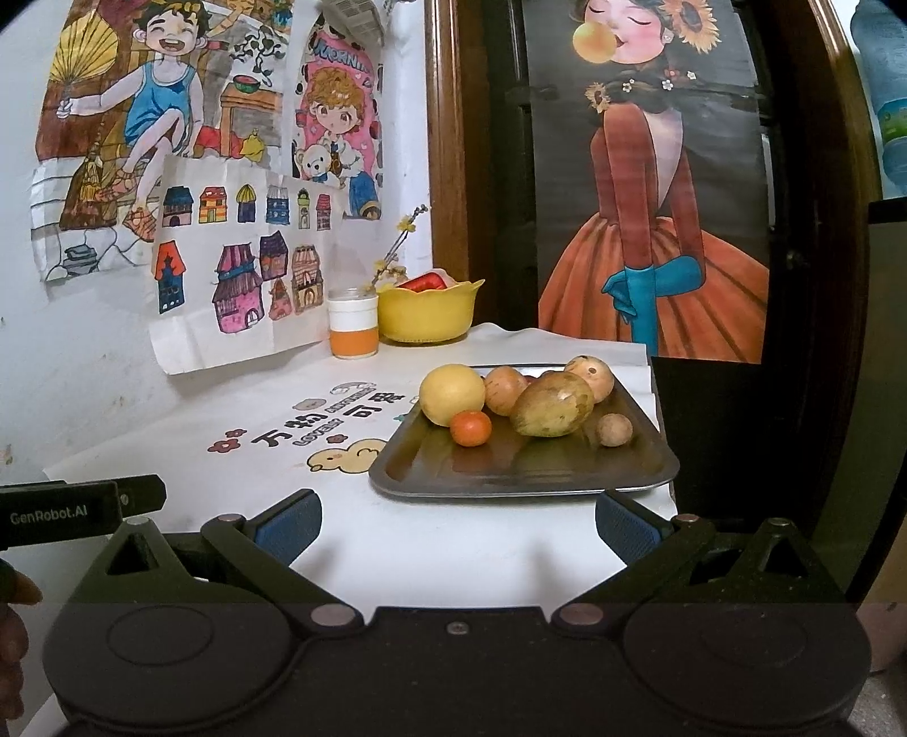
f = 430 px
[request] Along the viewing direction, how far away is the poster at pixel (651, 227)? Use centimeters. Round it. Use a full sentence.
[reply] The estimated depth of the poster at pixel (651, 227) from the camera is 87 cm.
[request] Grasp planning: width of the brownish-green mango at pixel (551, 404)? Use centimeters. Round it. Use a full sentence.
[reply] Edge to edge, the brownish-green mango at pixel (551, 404) spans 7 cm.
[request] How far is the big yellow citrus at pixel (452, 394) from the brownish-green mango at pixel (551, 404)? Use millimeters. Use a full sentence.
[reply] The straight-line distance between the big yellow citrus at pixel (452, 394) and the brownish-green mango at pixel (551, 404) is 85 mm.
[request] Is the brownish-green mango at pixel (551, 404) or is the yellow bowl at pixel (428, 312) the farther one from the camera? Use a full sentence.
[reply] In terms of distance to the camera, between the brownish-green mango at pixel (551, 404) and the yellow bowl at pixel (428, 312) the larger belongs to the yellow bowl.
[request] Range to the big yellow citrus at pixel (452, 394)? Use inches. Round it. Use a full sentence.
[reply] The camera sees the big yellow citrus at pixel (452, 394) at a depth of 14 in.
